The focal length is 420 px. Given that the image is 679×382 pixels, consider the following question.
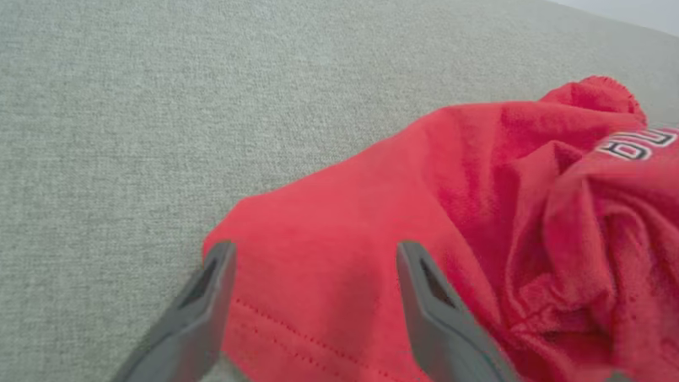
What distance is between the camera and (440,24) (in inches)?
11.42

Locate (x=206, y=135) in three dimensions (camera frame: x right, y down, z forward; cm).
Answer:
(-5.3, -2.2, 16.2)

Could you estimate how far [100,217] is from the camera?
0.426ft

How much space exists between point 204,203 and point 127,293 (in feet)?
0.13

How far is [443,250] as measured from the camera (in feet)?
0.45

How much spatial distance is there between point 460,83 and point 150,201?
183mm

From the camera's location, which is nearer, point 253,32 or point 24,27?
point 24,27

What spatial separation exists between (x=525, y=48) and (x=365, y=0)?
0.12 meters

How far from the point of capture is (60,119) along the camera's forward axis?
0.477ft

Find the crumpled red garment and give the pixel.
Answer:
[363,198]

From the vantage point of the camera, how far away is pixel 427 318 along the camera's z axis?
7.8 cm

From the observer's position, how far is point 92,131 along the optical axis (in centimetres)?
14.7

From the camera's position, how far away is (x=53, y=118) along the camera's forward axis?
144 millimetres

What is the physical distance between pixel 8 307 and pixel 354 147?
137mm

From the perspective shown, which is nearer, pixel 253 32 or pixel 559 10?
pixel 253 32

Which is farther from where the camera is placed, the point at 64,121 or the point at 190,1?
the point at 190,1

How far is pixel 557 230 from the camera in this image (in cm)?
13.2

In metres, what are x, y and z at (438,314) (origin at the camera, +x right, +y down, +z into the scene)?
(0.018, 0.023, 0.077)
